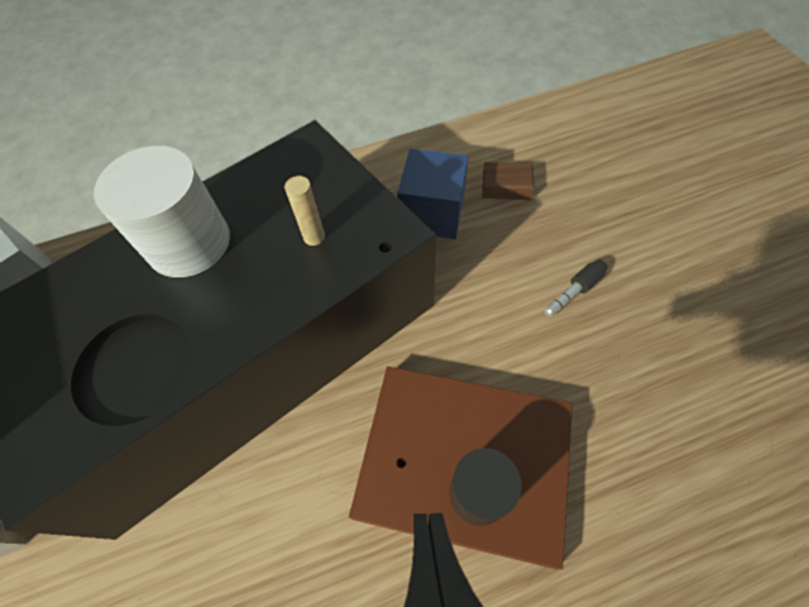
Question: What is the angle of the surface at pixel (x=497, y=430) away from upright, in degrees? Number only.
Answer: 90

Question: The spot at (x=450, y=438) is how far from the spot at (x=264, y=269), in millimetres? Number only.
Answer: 129

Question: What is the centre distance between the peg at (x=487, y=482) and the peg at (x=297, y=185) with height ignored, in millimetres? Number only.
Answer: 141

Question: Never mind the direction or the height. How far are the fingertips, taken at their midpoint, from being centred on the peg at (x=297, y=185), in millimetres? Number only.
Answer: 149

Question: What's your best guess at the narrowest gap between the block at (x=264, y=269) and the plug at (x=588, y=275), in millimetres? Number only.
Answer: 69

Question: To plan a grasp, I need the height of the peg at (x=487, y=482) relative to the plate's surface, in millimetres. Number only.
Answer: 37

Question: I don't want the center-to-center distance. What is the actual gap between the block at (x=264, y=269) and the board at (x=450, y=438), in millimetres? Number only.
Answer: 18

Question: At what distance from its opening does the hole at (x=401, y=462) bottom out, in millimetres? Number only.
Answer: 11

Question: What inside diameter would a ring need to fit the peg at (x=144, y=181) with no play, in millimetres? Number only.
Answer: 42

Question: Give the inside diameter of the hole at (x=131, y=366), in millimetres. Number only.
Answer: 53

